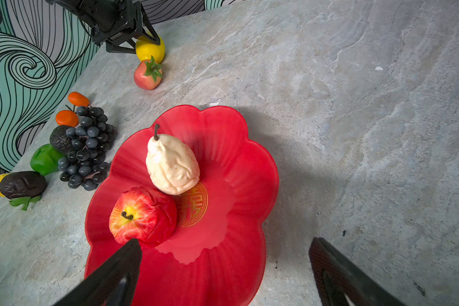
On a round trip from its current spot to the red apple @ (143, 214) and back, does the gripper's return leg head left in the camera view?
No.
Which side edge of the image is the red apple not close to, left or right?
Right.
